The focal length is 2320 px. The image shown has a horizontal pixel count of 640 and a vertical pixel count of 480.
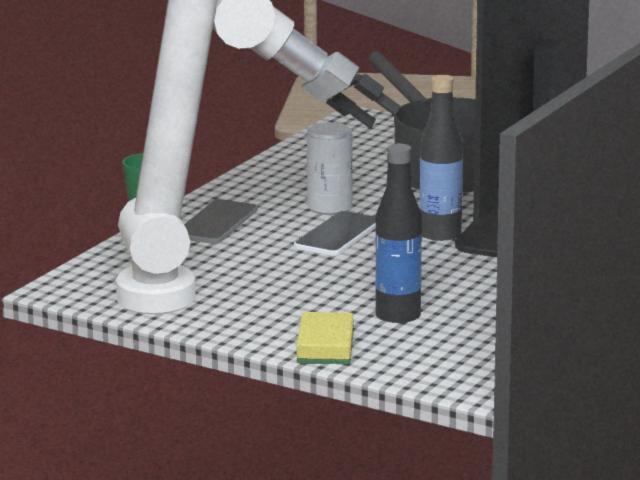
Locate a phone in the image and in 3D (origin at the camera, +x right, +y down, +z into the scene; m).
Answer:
(218, 220), at (-0.146, -0.028, 3.337)

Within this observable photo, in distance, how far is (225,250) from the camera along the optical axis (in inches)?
128.06

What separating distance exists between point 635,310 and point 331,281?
16.25 inches

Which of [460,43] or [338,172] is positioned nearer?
[338,172]

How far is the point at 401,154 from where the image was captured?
2945 mm

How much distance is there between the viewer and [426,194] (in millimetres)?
3264

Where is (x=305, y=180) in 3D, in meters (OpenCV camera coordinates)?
(-0.022, -0.090, 3.511)

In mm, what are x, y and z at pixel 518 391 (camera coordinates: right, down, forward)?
(235, 179, 2747)

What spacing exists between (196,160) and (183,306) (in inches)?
121.01

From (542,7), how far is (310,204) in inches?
18.06

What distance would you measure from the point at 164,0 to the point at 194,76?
4.616 m

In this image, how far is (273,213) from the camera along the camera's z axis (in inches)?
133.24

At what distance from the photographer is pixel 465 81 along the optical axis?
523.3 cm

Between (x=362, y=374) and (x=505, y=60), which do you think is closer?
(x=362, y=374)

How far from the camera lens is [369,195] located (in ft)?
11.319

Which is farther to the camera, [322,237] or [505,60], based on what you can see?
[322,237]

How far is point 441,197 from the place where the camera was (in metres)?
3.256

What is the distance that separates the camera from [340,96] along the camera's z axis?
3095 mm
